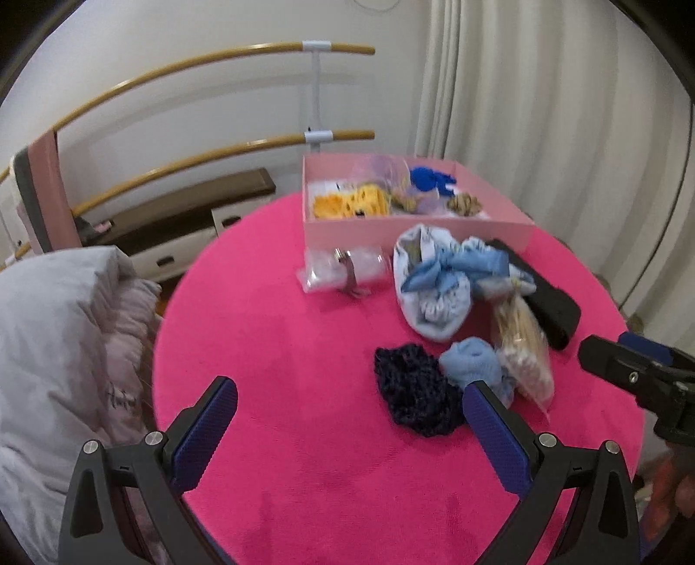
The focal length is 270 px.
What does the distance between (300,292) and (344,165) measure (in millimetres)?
323

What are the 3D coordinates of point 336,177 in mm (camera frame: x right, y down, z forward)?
(-21, -226, 522)

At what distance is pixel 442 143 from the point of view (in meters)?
1.485

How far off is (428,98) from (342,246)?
1679 millimetres

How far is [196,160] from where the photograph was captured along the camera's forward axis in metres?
1.079

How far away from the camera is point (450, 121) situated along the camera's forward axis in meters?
1.340

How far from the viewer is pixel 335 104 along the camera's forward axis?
168.8cm

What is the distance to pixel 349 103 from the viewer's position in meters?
1.712

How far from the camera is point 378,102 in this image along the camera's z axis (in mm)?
1754

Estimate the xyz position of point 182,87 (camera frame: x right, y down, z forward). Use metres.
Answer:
(-0.989, -1.219, 1.090)

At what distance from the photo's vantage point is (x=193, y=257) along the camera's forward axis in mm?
1371

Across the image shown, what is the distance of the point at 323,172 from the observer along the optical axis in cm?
51.2

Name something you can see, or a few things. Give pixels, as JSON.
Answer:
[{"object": "dark navy scrunchie", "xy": [413, 389]}, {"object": "pale blue cloth pouch", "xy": [439, 283]}, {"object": "round pink table", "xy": [303, 348]}, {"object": "light blue scrunchie", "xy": [471, 363]}, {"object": "grey duvet", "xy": [56, 348]}, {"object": "pink box", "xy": [355, 233]}]
